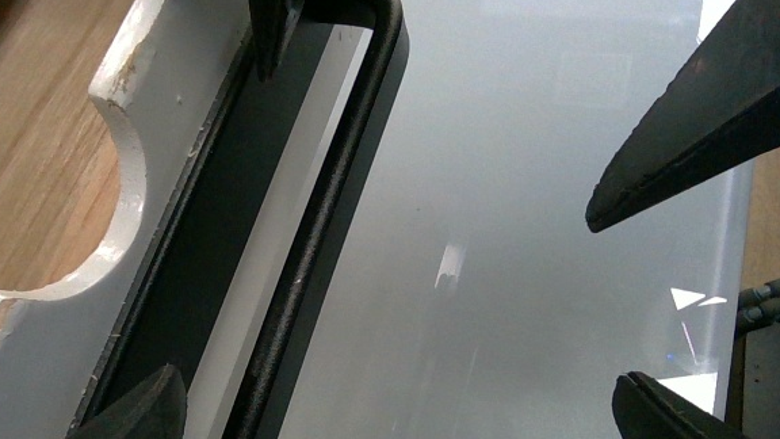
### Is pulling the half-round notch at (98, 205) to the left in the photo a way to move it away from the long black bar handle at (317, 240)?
Yes.

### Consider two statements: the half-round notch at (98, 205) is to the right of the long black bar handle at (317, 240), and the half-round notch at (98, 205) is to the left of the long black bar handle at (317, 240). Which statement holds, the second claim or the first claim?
The second claim.

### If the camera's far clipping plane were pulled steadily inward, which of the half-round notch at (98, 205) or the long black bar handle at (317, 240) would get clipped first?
The half-round notch.

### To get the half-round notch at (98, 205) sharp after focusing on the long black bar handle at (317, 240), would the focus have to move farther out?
Yes.

